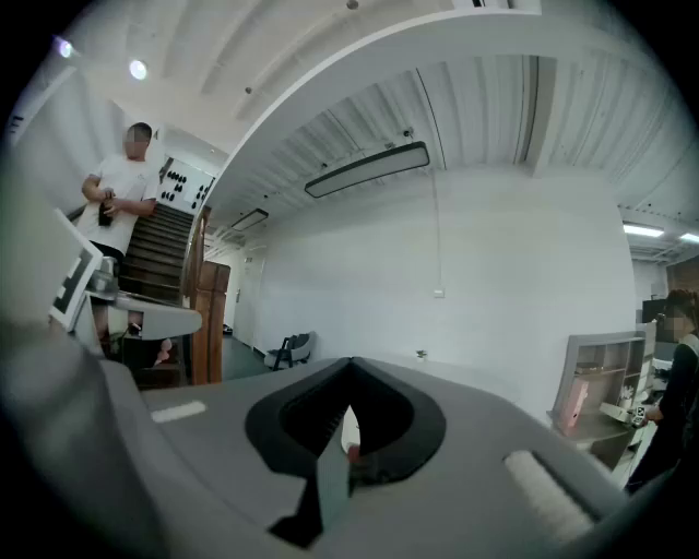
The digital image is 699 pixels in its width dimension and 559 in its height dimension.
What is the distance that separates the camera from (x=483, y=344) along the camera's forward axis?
98.2 cm

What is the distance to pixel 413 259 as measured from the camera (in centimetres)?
136.5

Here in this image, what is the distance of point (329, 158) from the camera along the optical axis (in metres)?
1.350

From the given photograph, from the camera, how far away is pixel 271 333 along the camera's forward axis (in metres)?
2.237

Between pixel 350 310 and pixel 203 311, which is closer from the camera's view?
pixel 203 311

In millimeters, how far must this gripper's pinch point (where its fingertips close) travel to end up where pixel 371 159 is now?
1248

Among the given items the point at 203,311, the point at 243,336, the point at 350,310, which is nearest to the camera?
the point at 203,311

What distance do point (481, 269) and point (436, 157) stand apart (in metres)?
1.018

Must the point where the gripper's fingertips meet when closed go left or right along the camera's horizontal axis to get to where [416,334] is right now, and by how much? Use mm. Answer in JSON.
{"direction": "right", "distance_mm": 503}

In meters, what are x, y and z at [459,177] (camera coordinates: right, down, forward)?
(0.953, -0.933, 1.226)

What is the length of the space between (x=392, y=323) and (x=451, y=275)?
2.059 feet

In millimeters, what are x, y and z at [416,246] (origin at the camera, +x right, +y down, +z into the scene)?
(531, -283, 1365)

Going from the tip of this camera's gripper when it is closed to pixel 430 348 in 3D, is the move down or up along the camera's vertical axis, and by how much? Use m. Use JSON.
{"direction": "down", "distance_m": 0.502}

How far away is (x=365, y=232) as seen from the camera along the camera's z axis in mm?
1660

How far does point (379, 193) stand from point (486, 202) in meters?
1.042

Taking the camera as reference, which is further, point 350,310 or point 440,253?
point 350,310

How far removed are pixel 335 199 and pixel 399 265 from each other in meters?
1.227

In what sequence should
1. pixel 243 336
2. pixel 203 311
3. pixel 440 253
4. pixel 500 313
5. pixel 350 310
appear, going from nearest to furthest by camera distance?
pixel 203 311, pixel 500 313, pixel 440 253, pixel 350 310, pixel 243 336

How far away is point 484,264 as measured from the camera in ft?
3.486

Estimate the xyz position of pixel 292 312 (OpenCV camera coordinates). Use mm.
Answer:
(-828, 447, 2050)

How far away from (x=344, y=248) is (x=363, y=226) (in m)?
0.307

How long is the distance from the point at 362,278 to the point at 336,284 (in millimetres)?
306

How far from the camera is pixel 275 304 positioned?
7.450 ft

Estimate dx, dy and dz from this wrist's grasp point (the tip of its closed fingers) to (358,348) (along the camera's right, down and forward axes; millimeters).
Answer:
(39, 618, 1393)

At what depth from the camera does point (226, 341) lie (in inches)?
102.03

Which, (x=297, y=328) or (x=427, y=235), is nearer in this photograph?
(x=427, y=235)

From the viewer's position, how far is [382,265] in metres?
1.505
